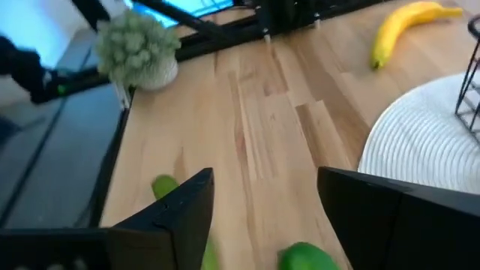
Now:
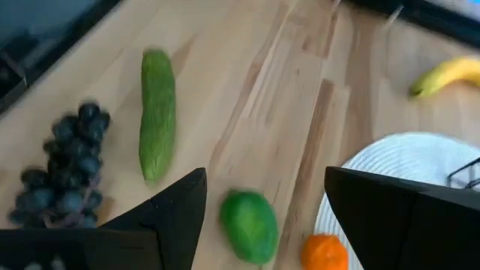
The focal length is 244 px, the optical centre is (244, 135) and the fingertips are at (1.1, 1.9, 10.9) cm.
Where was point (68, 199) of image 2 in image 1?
out of view
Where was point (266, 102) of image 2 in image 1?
[264, 157]
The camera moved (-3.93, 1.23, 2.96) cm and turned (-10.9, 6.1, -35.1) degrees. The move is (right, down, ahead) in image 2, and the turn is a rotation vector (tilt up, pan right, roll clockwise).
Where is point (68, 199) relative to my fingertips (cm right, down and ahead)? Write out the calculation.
In image 1: out of view, so can't triangulate
Depth by eye ≈ 18.8 cm
Right of the camera ≈ -13.8 cm
Down from the camera ≈ 5.0 cm
From the fingertips = (right, down, depth) - fingertips = (-13.8, 5.0, 18.8) - (1.1, 1.9, 10.9) = (-14.9, 3.1, 7.9) cm
Would the fingertips close on that exact spot? no
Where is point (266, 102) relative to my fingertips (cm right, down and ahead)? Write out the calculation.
In image 1: (264, 157)
Lens distortion: small
Without the rotation = (264, 157) rotated by (10.9, -6.1, 35.1) degrees = (237, 113)
Disparity in x = 237 - 266 = -29 px
Pixels from centre = 237 - 244 = -7 px
Depth = (focal length · move right - pixels from centre · move ahead) / disparity = (244 · (-3.93) - (-7) · 2.96) / (-29) = (-958.92 - (-20.72)) / (-29) = -938.2 / (-29) = 32.4 cm
Right of the camera = (x - centre x) · depth / focal length = (266 - 244) · 32.4 / 244 = 2.9 cm
Down from the camera = (y - centre y) · depth / focal length = (102 - 135) · 32.4 / 244 = -4.4 cm
From the fingertips = (right, down, depth) - fingertips = (2.9, -4.4, 32.4) - (1.1, 1.9, 10.9) = (1.8, -6.3, 21.5) cm
Would the fingertips close on that exact spot? no
